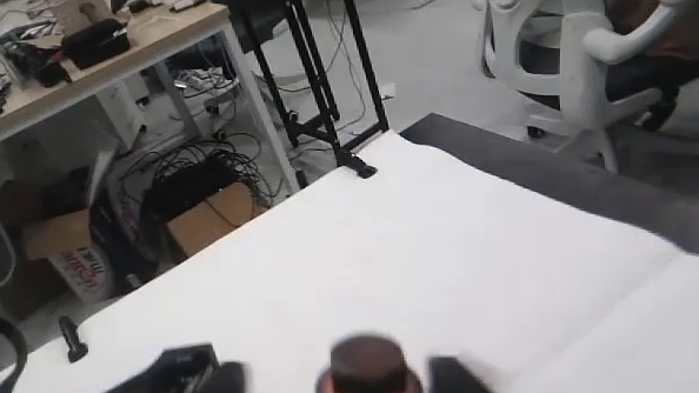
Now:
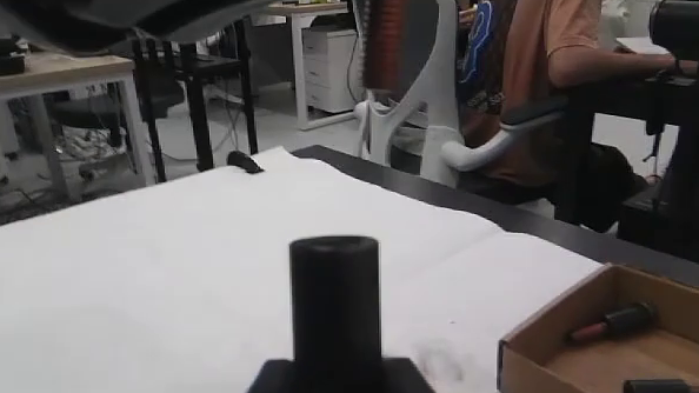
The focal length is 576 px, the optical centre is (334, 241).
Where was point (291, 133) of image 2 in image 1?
[405, 15]
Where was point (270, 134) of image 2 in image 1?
[383, 23]
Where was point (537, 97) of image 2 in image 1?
out of view
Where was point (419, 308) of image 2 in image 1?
out of view
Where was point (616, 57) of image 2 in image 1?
out of view
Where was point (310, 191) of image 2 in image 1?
[430, 201]
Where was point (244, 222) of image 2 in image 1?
[363, 265]
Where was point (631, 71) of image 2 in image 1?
out of view
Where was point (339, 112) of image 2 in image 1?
out of view
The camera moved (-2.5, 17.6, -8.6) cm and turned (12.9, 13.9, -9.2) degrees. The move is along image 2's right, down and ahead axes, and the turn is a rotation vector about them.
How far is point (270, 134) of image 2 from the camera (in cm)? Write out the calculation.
In image 1: (383, 23)
Lens distortion: small
Corrected for the turn = (383, 23) rotated by (-12.9, -13.9, 9.2) degrees = (266, 160)
Parallax in y = 160 - 134 = 26 px
Pixels from centre = 160 - 241 = -81 px
Depth = (focal length · move down - pixels from centre · move ahead) / parallax = (576 · 17.6 - (-81) · (-8.6)) / 26 = (10137.6 - 696.6) / 26 = 9441 / 26 = 363.1 cm
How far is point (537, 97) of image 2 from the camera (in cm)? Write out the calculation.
In image 1: out of view, so can't triangulate
Estimated depth ≈ 147.1 cm
